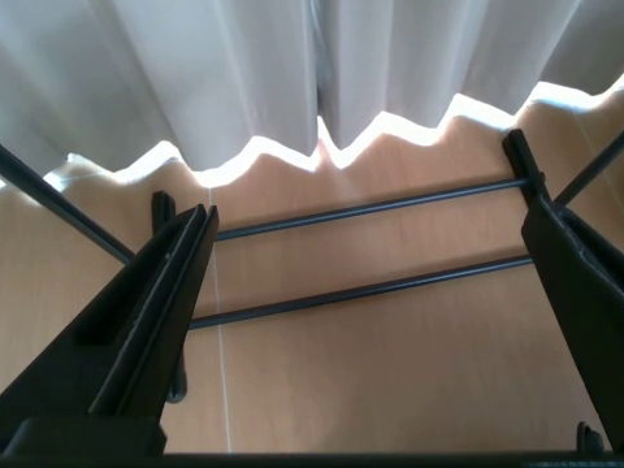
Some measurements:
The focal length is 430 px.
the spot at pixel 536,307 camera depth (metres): 0.76
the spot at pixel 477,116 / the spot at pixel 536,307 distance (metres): 0.45
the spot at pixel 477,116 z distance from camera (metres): 0.94
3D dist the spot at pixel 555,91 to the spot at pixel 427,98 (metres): 0.35
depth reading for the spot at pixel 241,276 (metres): 0.83
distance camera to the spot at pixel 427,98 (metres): 0.82
